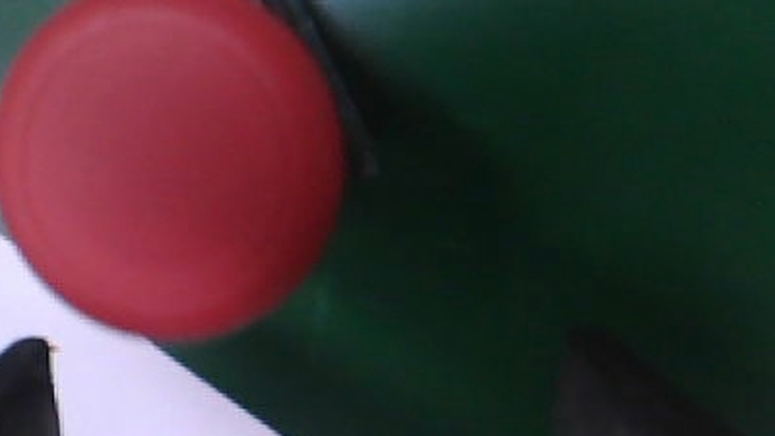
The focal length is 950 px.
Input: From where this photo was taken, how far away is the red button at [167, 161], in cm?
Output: 10.0
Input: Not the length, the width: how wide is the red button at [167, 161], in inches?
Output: 1.5
